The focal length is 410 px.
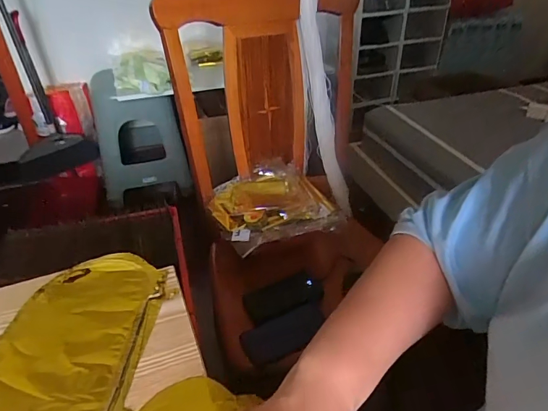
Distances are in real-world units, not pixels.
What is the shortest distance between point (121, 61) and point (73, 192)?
0.697 m

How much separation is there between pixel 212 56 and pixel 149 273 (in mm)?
1848

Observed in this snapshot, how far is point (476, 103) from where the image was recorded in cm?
178.0

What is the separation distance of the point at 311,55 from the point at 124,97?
93.4 centimetres

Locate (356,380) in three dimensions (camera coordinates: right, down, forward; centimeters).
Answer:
(6.1, 12.9, 30.6)

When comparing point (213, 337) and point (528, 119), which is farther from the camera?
point (528, 119)

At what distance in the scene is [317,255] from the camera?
0.912m

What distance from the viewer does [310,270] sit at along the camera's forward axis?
90.1 centimetres

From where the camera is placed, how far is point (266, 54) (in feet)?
3.360

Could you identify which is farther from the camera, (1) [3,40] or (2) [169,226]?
(1) [3,40]

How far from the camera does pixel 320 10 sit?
3.385ft

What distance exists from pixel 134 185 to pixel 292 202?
115.0 centimetres

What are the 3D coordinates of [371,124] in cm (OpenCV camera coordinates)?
(35.9, -29.9, 151.9)

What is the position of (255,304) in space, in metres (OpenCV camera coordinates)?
(-0.037, 0.198, 0.822)

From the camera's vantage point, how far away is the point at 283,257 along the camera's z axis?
0.908 metres

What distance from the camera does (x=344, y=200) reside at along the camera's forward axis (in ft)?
3.742

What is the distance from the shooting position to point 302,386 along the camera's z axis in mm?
301

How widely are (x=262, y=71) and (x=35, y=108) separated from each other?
120.6 centimetres

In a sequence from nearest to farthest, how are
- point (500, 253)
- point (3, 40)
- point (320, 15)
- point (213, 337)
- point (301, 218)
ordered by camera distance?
point (500, 253) → point (301, 218) → point (320, 15) → point (213, 337) → point (3, 40)

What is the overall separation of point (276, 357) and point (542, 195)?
58.3 centimetres

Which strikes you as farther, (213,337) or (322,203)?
(213,337)

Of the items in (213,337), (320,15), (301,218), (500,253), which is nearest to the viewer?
(500,253)

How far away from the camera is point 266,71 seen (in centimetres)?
107.2
